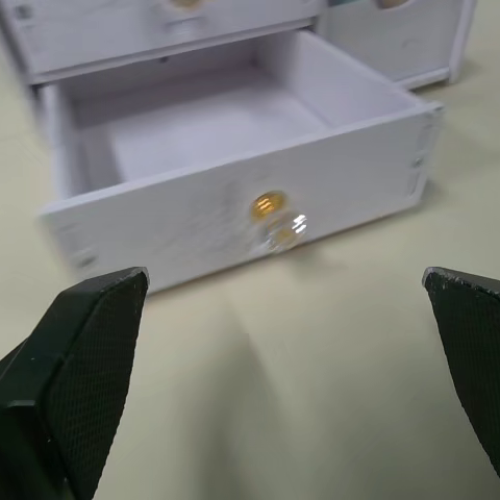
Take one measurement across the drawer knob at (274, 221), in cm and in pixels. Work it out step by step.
Physical size ≈ 1.8 cm
Edge pixels: (258, 227), (300, 213)
Size in the image = √((300 - 258)² + (227 - 213)²) = 44 px
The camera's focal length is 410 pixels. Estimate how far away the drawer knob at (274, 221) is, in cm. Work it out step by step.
Depth = focal length × physical size / size in the image = 410 × 1.8 / 44 = 16.8 cm
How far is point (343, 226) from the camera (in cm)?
17.9
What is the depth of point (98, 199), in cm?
13.3
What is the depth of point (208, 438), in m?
0.127
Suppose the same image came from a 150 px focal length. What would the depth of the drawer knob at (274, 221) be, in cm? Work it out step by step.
Depth = focal length × physical size / size in the image = 150 × 1.8 / 44 = 6.1 cm
